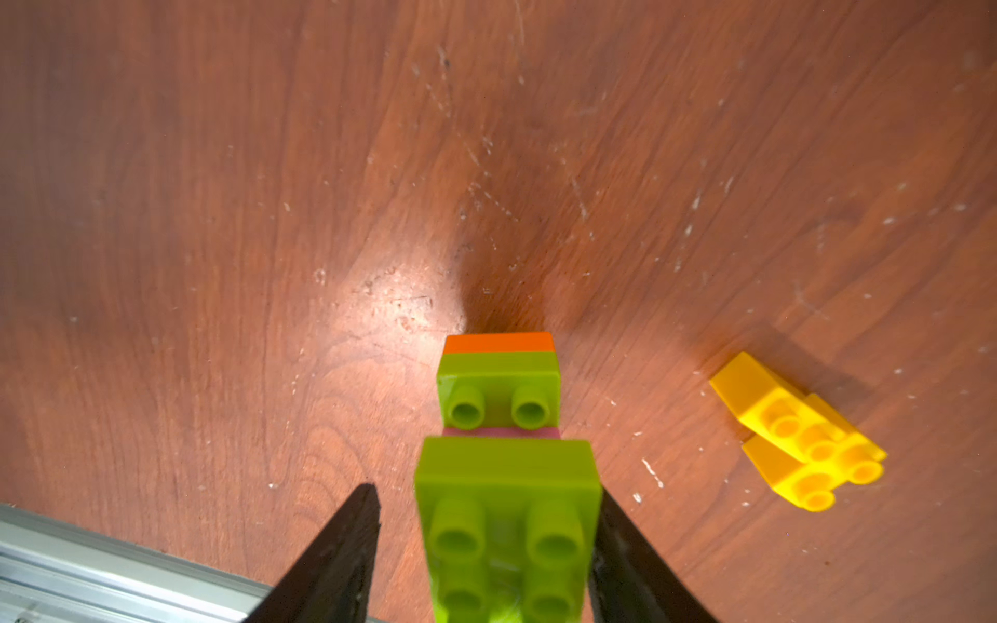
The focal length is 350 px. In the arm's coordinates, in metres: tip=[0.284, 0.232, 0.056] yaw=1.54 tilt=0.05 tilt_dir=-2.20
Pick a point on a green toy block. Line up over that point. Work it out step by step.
Green toy block: pixel (496, 388)
Where the gripper would land: (484, 504)
Gap right in the picture ≈ 0.002 m
Gap up in the picture ≈ 0.026 m
Picture right, in the arm's axes = (cos(yaw), sin(yaw)) = (cos(1.54), sin(1.54)) = (0.031, 1.000)
Picture up, in the arm's axes = (-sin(yaw), cos(yaw)) = (-1.000, 0.031)
Move = gap right × picture right + gap up × picture up = 0.002 × (0.031, 1.000) + 0.026 × (-1.000, 0.031) = (-0.026, 0.003) m
Target = tip + move = (0.284, 0.232) + (-0.026, 0.003) = (0.258, 0.235) m
Length of the move = √((-0.026)² + 0.003²) = 0.026 m
Lined up to begin with (within 0.02 m)? 0.026 ≥ 0.02, so no
